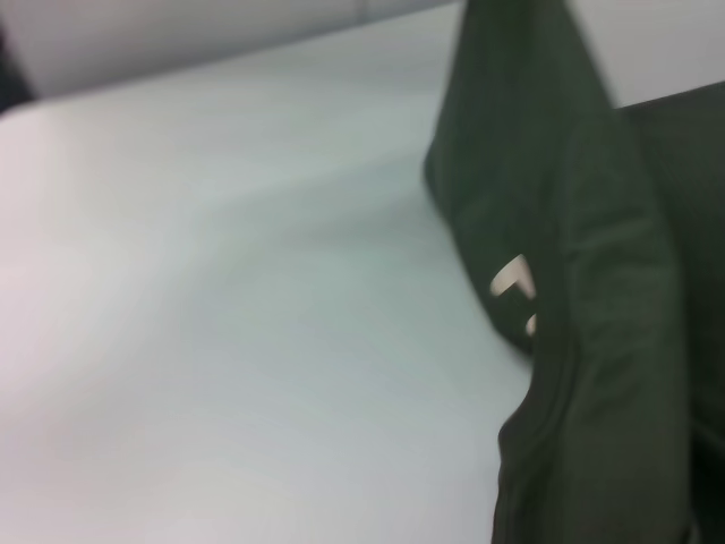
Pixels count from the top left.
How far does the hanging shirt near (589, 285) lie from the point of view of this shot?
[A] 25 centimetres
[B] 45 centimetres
B
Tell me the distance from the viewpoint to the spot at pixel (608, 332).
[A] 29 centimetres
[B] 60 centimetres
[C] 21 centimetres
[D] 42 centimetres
D
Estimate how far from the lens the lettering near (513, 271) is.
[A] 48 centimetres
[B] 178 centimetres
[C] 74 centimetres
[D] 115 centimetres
A
